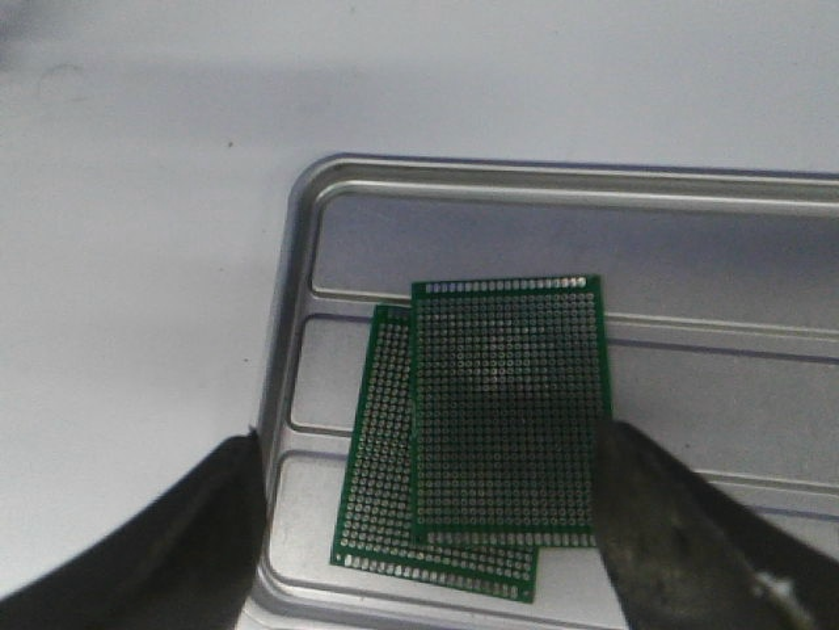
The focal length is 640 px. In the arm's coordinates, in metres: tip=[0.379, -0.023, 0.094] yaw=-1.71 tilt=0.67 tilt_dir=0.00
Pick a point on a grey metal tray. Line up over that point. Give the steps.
Grey metal tray: pixel (717, 263)
Spot straight below the gripper: (461, 487)
Offset right in the image ≈ 0.083 m
Offset up in the image ≈ 0.067 m
Image right, in the arm's axes = (cos(yaw), sin(yaw)) = (cos(-1.71), sin(-1.71)) = (-0.139, -0.990)
Image up, in the arm's axes = (-sin(yaw), cos(yaw)) = (0.990, -0.139)
Move = offset right · image right + offset up · image up = 0.083 · (-0.139, -0.990) + 0.067 · (0.990, -0.139) = (0.055, -0.091) m
New position = tip + move = (0.379, -0.023) + (0.055, -0.091) = (0.434, -0.114) m
Distance to move = √(0.055² + (-0.091)²) = 0.106 m
Lined up already (within 0.02 m)? 0.106 ≥ 0.02, so no
